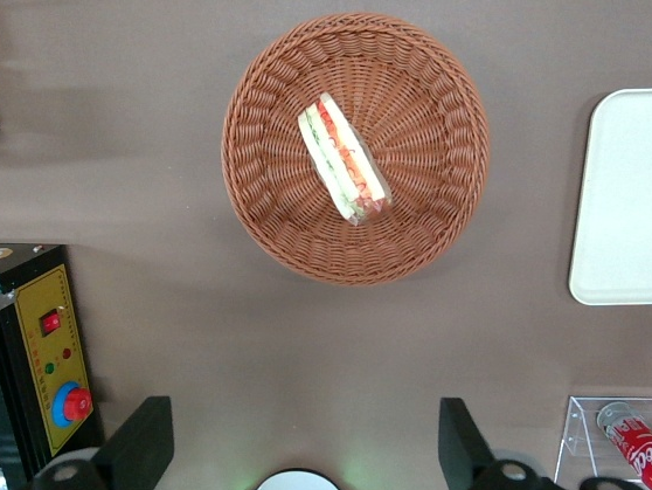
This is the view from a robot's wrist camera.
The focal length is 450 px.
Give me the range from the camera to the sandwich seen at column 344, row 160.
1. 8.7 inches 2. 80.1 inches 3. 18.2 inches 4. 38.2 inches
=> 3. 18.2 inches
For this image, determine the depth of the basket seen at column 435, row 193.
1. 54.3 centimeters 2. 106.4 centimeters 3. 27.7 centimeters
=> 1. 54.3 centimeters
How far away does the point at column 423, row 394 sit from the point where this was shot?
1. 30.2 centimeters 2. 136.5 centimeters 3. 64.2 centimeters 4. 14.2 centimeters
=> 3. 64.2 centimeters
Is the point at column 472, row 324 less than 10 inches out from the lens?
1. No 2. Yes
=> 1. No
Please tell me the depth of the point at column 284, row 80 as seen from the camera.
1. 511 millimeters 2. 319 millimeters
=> 1. 511 millimeters
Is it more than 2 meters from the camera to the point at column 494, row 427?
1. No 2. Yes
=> 1. No
